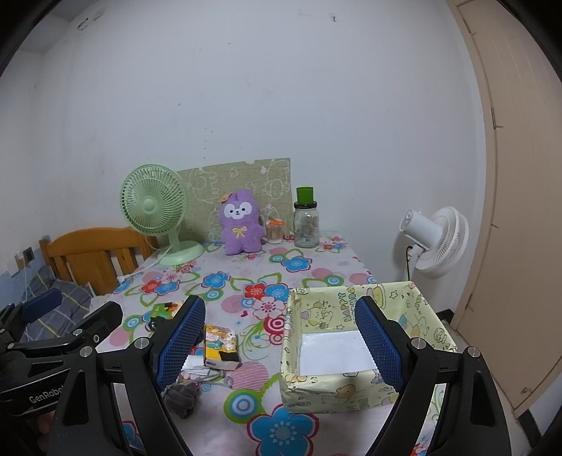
### Width across the purple plush toy, please. I need it in mm. Number only.
126

### Estimate the distance between the camera and the grey glove. I need it in mm. Number only.
200

### please estimate depth for the purple plush toy
I need it in mm. Number only.
668

### How far back from the lens is the yellow cartoon-print box in mm? Number only.
163

### which one closer to camera, the white floor fan or the yellow tissue pack?
yellow tissue pack

